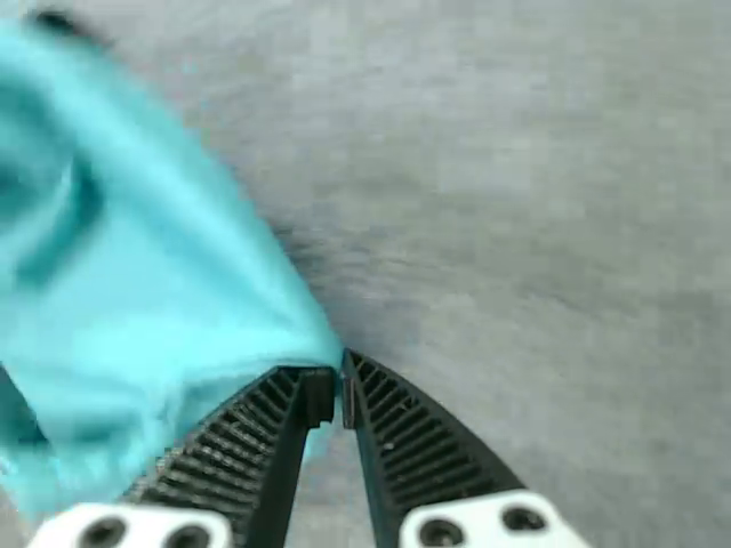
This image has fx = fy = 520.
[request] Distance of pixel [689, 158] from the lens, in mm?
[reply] 204 mm.
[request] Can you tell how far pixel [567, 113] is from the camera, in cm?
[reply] 20.5 cm.
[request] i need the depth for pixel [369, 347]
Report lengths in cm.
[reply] 20.8 cm.
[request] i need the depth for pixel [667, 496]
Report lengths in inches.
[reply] 8.1 in.
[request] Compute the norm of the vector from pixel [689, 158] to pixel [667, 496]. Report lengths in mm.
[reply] 134 mm.
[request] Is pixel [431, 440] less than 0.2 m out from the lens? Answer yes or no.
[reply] Yes.
